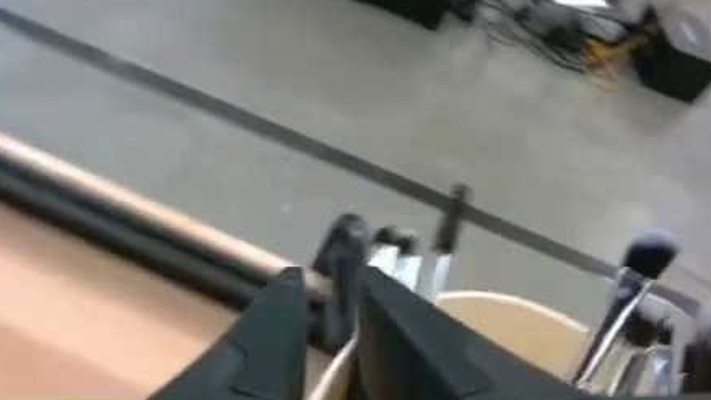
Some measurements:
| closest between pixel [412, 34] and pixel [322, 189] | Pixel [322, 189]. |
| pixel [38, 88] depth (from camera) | 144 centimeters. |
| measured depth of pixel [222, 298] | 26 centimeters. |
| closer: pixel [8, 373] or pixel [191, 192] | Pixel [8, 373]. |
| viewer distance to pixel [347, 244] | 27 centimeters. |
